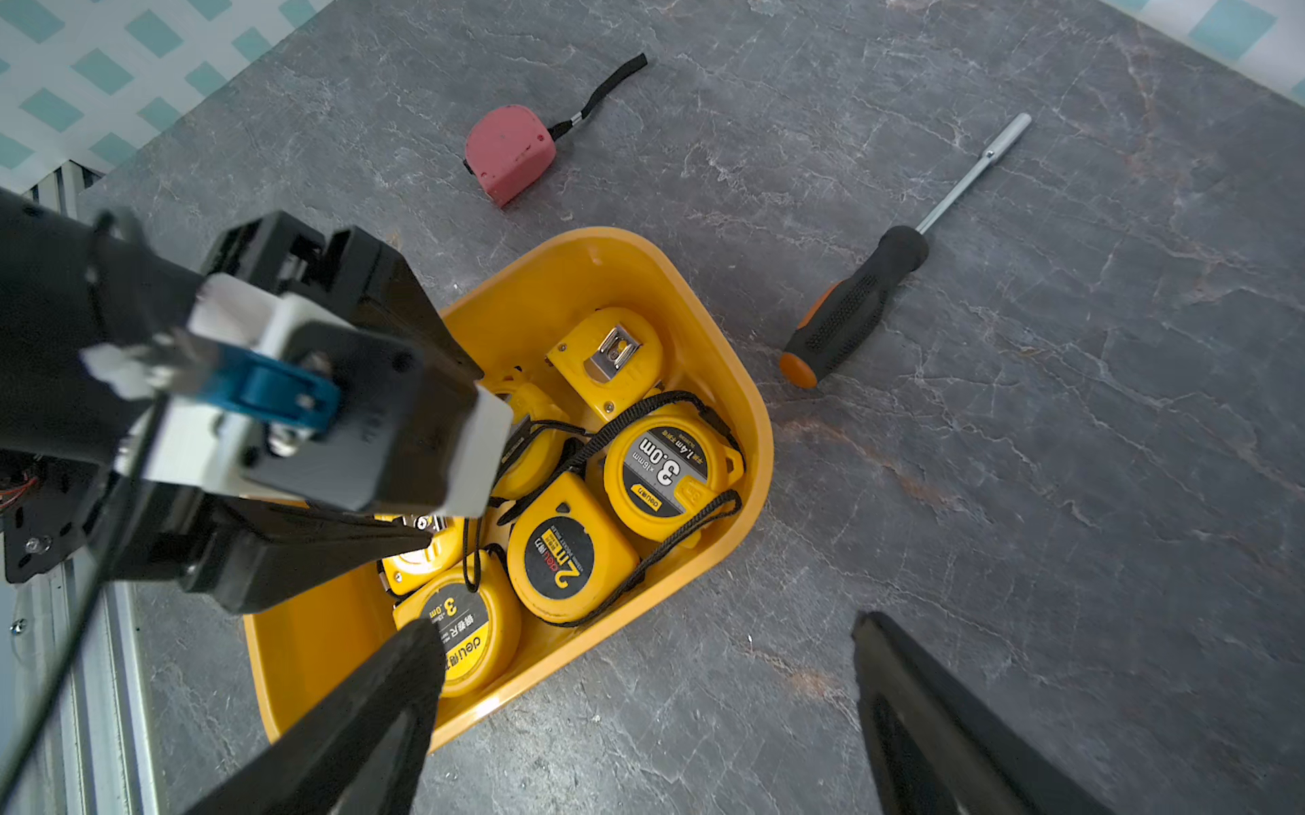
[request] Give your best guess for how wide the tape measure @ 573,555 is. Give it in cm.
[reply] 5.6 centimetres
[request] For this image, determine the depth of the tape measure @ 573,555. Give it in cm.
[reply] 21.9 centimetres
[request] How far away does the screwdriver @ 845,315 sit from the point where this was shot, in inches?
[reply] 8.9 inches
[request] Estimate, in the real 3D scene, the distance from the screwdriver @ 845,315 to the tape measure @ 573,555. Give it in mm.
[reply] 172 millimetres
